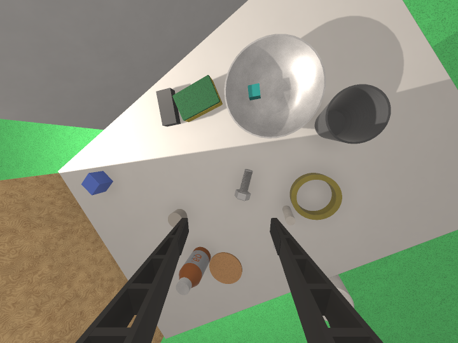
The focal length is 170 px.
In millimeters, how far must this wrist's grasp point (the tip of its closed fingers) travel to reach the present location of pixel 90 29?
567

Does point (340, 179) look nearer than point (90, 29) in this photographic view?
Yes

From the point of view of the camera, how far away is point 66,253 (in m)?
0.46

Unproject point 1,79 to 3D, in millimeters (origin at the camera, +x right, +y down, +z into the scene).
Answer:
(-530, -216, 398)

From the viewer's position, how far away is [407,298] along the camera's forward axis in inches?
44.94

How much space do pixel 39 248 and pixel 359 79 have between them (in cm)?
82.0

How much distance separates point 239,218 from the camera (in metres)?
0.42

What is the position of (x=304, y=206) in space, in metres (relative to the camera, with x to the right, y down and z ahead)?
(0.170, 0.080, 0.385)

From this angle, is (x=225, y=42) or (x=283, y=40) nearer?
(x=283, y=40)

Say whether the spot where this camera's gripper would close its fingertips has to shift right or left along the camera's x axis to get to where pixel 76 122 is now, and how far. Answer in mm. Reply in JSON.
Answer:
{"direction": "left", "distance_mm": 579}

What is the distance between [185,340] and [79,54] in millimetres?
2192

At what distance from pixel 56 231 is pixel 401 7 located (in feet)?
3.02

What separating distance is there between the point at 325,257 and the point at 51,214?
0.73 meters

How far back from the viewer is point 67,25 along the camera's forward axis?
378 millimetres

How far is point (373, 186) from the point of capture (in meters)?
0.35

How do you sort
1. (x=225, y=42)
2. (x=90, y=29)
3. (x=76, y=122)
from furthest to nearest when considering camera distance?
(x=76, y=122) > (x=90, y=29) > (x=225, y=42)

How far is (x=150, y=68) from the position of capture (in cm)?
61.5

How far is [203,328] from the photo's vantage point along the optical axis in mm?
1520

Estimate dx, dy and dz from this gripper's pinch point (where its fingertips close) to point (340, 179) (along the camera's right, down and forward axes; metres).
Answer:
(0.236, -0.038, 0.186)

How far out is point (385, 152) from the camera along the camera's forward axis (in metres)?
0.34

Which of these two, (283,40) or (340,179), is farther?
(340,179)

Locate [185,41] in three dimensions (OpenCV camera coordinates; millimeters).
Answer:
(-153, -456, 599)

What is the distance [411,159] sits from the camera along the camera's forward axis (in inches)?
13.04

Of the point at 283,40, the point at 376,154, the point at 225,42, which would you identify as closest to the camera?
the point at 283,40

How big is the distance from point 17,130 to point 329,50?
258.9cm

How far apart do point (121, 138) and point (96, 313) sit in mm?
467
